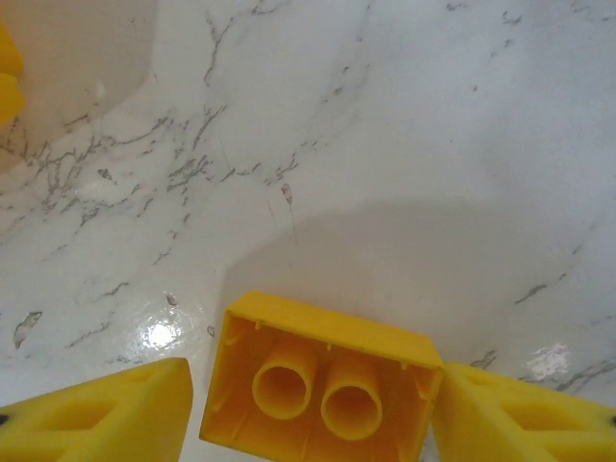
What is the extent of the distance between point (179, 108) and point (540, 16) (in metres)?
0.095

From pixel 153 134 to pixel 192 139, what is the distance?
0.038 ft

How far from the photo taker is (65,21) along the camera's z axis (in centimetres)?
10.7

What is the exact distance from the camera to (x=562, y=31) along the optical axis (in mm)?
91

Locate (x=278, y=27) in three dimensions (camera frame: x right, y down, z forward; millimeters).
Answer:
(-8, -55, 100)

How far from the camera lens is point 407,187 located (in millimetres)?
98

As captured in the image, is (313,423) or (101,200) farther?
(101,200)

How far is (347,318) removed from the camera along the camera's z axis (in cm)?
9.8

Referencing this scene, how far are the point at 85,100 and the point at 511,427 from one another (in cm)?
12.9

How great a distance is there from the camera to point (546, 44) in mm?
92

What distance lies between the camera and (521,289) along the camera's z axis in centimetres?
9.6

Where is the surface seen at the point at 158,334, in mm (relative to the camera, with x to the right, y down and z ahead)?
(-44, 29, 110)

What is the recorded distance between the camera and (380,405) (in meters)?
0.080

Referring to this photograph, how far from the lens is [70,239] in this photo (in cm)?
11.2

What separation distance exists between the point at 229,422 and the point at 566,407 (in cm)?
6.8
